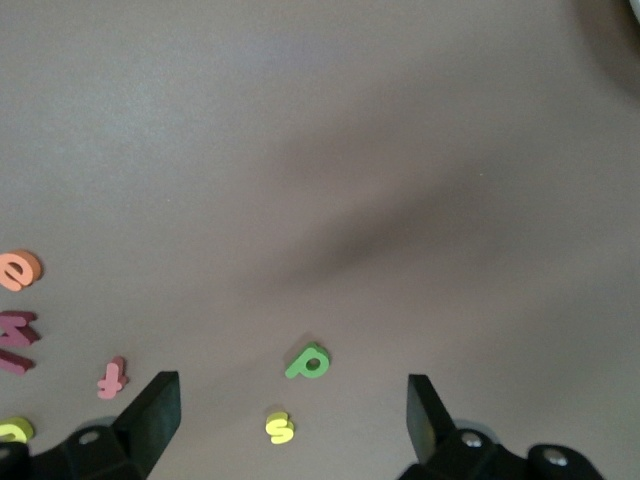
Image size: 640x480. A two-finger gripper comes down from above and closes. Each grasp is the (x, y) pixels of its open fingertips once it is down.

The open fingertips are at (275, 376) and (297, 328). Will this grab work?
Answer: No

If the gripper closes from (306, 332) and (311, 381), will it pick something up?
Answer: Yes

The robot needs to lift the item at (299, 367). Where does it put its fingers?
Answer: [[306, 330], [307, 382]]

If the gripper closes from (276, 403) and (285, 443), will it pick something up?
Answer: Yes

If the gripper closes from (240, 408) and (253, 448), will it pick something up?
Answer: No

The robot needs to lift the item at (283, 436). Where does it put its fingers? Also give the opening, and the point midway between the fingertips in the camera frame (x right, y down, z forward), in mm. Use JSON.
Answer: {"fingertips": [[253, 423], [305, 424]], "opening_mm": 42, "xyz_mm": [-35, 149, 314]}

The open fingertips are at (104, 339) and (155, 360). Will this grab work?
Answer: No

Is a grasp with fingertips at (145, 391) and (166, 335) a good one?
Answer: No

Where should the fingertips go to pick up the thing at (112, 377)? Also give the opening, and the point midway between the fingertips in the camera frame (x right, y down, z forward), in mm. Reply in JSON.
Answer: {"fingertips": [[90, 366], [139, 387]], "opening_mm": 39, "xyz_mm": [-157, 103, 291]}

